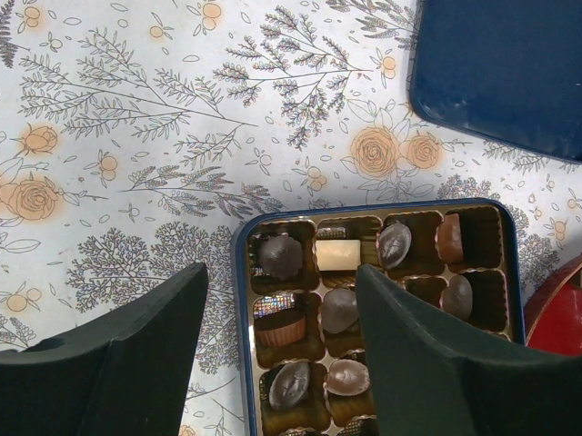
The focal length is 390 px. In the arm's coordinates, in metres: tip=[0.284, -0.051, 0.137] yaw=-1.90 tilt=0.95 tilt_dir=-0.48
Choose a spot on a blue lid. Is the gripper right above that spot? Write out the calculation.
Blue lid: at (519, 61)
Spot straight below the gripper: (249, 260)
Gap right in the picture ~ 0.228 m
Gap up in the picture ~ 0.165 m
Picture right, in the arm's axes = (cos(yaw), sin(yaw)) = (cos(-1.90), sin(-1.90)) = (-0.323, -0.946)
Picture up, in the arm's axes = (-sin(yaw), cos(yaw)) = (0.946, -0.323)
Move = gap right * picture right + gap up * picture up = 0.228 * (-0.323, -0.946) + 0.165 * (0.946, -0.323) = (0.082, -0.269) m
Target = tip + move = (0.284, -0.051) + (0.082, -0.269) = (0.366, -0.320) m
Length of the move = sqrt(0.082**2 + (-0.269)**2) = 0.281 m
Lined up (within 0.02 m)? 0.281 >= 0.02, so no
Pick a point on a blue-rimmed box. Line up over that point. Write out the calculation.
Blue-rimmed box: at (326, 415)
Spot straight below the gripper: (249, 260)
Gap right in the picture ~ 0.050 m
Gap up in the picture ~ -0.101 m
Picture right, in the arm's axes = (cos(yaw), sin(yaw)) = (cos(-1.90), sin(-1.90)) = (-0.323, -0.946)
Picture up, in the arm's axes = (-sin(yaw), cos(yaw)) = (0.946, -0.323)
Move = gap right * picture right + gap up * picture up = 0.050 * (-0.323, -0.946) + (-0.101) * (0.946, -0.323) = (-0.112, -0.015) m
Target = tip + move = (0.284, -0.051) + (-0.112, -0.015) = (0.172, -0.066) m
Length of the move = sqrt((-0.112)**2 + (-0.015)**2) = 0.113 m
Lined up already (within 0.02 m)? 0.113 >= 0.02, so no
